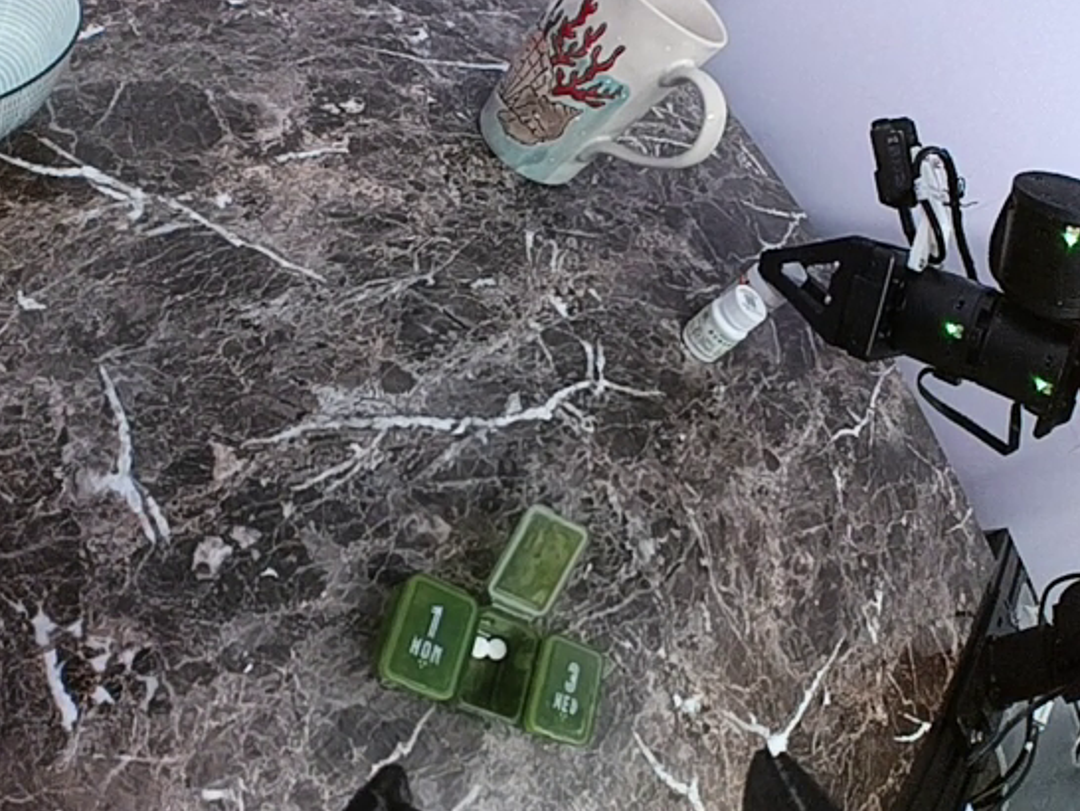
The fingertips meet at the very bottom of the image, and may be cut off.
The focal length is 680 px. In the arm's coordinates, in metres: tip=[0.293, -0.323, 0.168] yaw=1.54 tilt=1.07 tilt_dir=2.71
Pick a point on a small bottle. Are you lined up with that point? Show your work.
Small bottle: at (722, 323)
Where the gripper would land, going straight down: (322, 778)
Gap right in the image ~ 0.187 m
Gap up in the image ~ 0.254 m
Image right, in the arm's axes = (cos(yaw), sin(yaw)) = (cos(1.54), sin(1.54)) = (0.031, 1.000)
Image up, in the arm's axes = (-sin(yaw), cos(yaw)) = (-1.000, 0.031)
Move = gap right * image right + gap up * image up = 0.187 * (0.031, 1.000) + 0.254 * (-1.000, 0.031) = (-0.248, 0.195) m
New position = tip + move = (0.293, -0.323) + (-0.248, 0.195) = (0.045, -0.128) m
Length of the move = sqrt((-0.248)**2 + 0.195**2) = 0.315 m
Lined up (within 0.02 m)? 0.315 >= 0.02, so no
